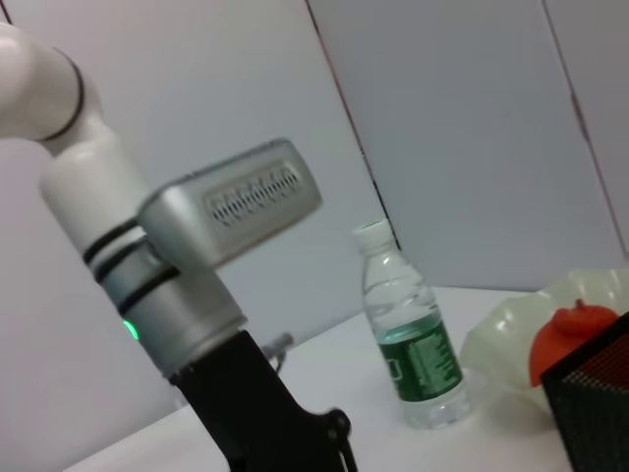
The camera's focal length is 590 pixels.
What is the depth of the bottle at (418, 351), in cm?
49.8
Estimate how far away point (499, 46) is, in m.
0.636
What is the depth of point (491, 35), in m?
0.640
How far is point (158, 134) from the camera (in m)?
0.836
